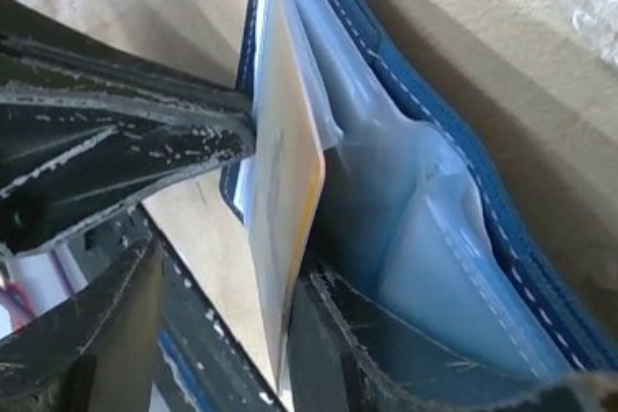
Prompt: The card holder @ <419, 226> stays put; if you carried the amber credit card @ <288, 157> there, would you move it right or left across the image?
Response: Right.

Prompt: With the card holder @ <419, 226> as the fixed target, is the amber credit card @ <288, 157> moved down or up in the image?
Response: Down.

